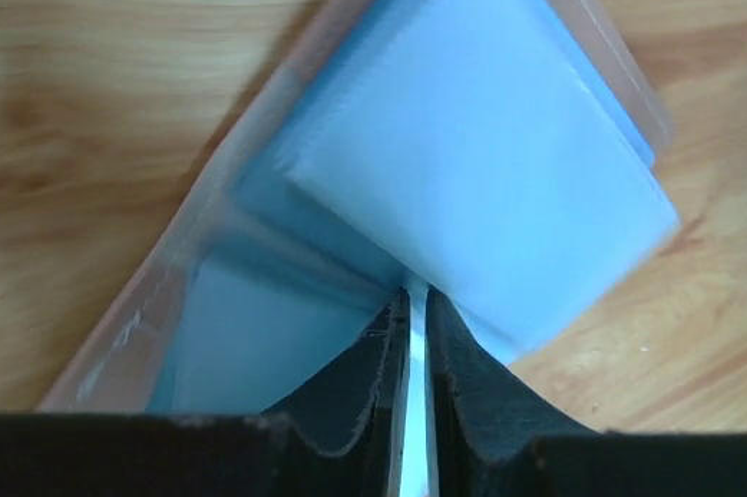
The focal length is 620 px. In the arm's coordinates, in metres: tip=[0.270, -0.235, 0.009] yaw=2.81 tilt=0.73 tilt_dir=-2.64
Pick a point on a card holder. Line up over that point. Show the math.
Card holder: pixel (475, 153)
Going straight down, the gripper lands at: (402, 294)
Offset right in the picture ≈ 0.010 m
Offset up in the picture ≈ 0.037 m
Picture right, in the arm's axes = (cos(yaw), sin(yaw)) = (cos(2.81), sin(2.81)) = (-0.946, 0.326)
Picture up, in the arm's axes = (-sin(yaw), cos(yaw)) = (-0.326, -0.946)
Move = offset right × picture right + offset up × picture up = 0.010 × (-0.946, 0.326) + 0.037 × (-0.326, -0.946) = (-0.022, -0.032) m
New position = tip + move = (0.270, -0.235) + (-0.022, -0.032) = (0.248, -0.267) m
Length of the move = √((-0.022)² + (-0.032)²) = 0.039 m
Lined up already (within 0.02 m)? 0.039 ≥ 0.02, so no
